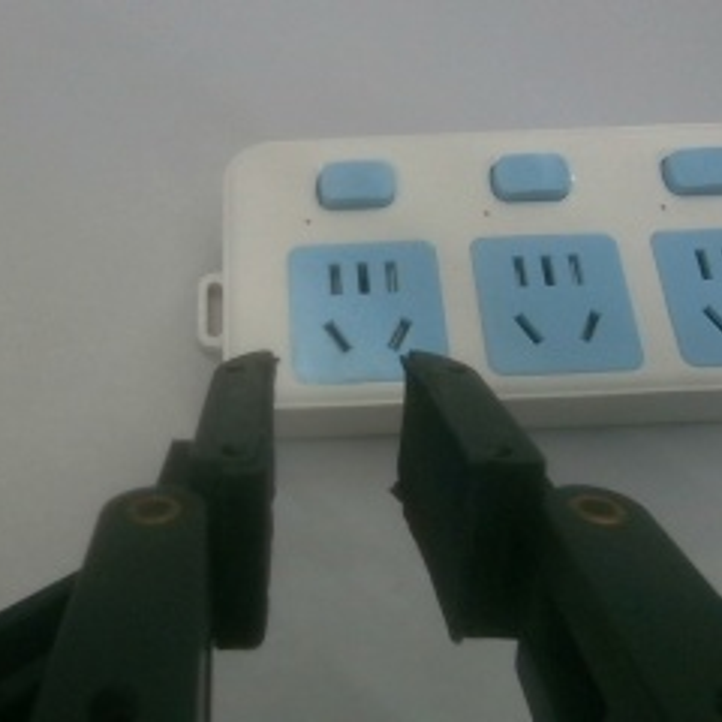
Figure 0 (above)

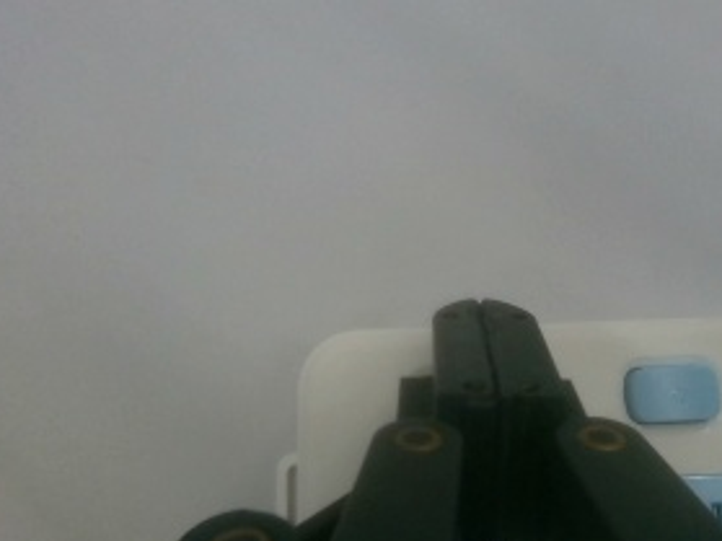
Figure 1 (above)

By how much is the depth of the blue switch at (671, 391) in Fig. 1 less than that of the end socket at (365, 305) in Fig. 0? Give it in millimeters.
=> 37
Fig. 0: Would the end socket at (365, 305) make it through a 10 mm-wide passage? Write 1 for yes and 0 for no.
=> 0
